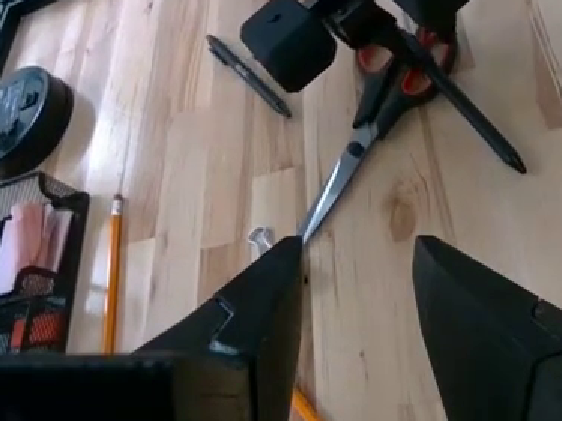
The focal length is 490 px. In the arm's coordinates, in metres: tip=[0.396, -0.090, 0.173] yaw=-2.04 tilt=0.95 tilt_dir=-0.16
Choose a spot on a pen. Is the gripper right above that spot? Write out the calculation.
Pen: pixel (221, 51)
Spot straight below the gripper: (483, 379)
Offset right in the picture ≈ -0.182 m
Offset up in the picture ≈ 0.288 m
Picture right, in the arm's axes = (cos(yaw), sin(yaw)) = (cos(-2.04), sin(-2.04)) = (-0.452, -0.892)
Picture up, in the arm's axes = (-sin(yaw), cos(yaw)) = (0.892, -0.452)
Move = offset right × picture right + offset up × picture up = -0.182 × (-0.452, -0.892) + 0.288 × (0.892, -0.452) = (0.339, 0.032) m
Goal = tip + move = (0.396, -0.090) + (0.339, 0.032) = (0.735, -0.058) m
Length of the move = √(0.339² + 0.032²) = 0.341 m
Lined up (within 0.02 m)? 0.341 ≥ 0.02, so no
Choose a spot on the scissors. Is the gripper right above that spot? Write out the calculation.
Scissors: pixel (398, 87)
Spot straight below the gripper: (483, 379)
Offset right in the picture ≈ -0.023 m
Offset up in the picture ≈ 0.194 m
Picture right, in the arm's axes = (cos(yaw), sin(yaw)) = (cos(-2.04), sin(-2.04)) = (-0.452, -0.892)
Picture up, in the arm's axes = (-sin(yaw), cos(yaw)) = (0.892, -0.452)
Move = offset right × picture right + offset up × picture up = -0.023 × (-0.452, -0.892) + 0.194 × (0.892, -0.452) = (0.183, -0.067) m
Goal = tip + move = (0.396, -0.090) + (0.183, -0.067) = (0.579, -0.157) m
Length of the move = √(0.183² + (-0.067)²) = 0.195 m
Lined up (within 0.02 m)? 0.195 ≥ 0.02, so no
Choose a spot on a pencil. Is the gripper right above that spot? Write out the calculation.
Pencil: pixel (117, 200)
Spot straight below the gripper: (483, 379)
Offset right in the picture ≈ -0.276 m
Offset up in the picture ≈ 0.158 m
Picture right, in the arm's axes = (cos(yaw), sin(yaw)) = (cos(-2.04), sin(-2.04)) = (-0.452, -0.892)
Picture up, in the arm's axes = (-sin(yaw), cos(yaw)) = (0.892, -0.452)
Move = offset right × picture right + offset up × picture up = -0.276 × (-0.452, -0.892) + 0.158 × (0.892, -0.452) = (0.266, 0.175) m
Goal = tip + move = (0.396, -0.090) + (0.266, 0.175) = (0.662, 0.085) m
Length of the move = √(0.266² + 0.175²) = 0.318 m
Lined up (within 0.02 m)? 0.318 ≥ 0.02, so no
